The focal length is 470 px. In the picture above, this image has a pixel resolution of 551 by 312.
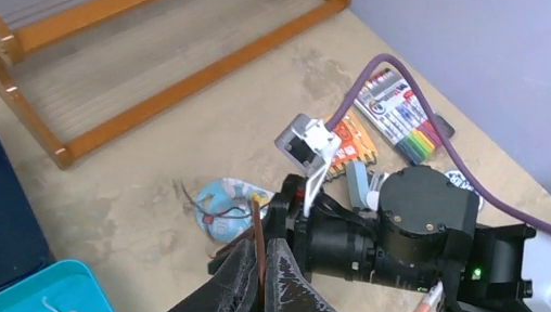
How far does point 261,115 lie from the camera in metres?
0.622

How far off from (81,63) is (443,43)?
524mm

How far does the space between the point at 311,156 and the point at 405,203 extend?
8.5cm

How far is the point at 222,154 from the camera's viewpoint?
580mm

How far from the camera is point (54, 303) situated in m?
0.451

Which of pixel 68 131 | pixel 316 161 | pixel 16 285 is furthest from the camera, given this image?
pixel 68 131

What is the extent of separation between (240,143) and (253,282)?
49.4cm

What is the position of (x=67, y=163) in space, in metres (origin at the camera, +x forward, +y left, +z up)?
(0.504, 0.222, -0.008)

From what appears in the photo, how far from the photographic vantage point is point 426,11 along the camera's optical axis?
0.716m

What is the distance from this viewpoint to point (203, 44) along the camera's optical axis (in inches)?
25.76

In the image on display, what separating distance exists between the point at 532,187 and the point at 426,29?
29.1cm

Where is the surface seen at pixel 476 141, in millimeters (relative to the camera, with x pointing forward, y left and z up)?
(699, -306, 22)

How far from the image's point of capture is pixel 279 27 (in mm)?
677

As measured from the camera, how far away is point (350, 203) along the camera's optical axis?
0.581 m

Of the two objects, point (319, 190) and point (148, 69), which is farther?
point (148, 69)

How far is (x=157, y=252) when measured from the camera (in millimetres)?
502

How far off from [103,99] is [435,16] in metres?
0.495

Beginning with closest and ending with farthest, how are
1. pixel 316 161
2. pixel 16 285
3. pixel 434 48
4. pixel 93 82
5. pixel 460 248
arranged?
pixel 460 248
pixel 316 161
pixel 16 285
pixel 93 82
pixel 434 48

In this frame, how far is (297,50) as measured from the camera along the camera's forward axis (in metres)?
0.694

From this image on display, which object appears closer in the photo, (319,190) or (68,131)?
(319,190)

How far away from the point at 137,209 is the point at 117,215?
2.1cm

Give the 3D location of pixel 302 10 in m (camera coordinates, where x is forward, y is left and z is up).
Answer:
(0.736, -0.042, 0.228)

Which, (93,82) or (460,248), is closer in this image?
(460,248)
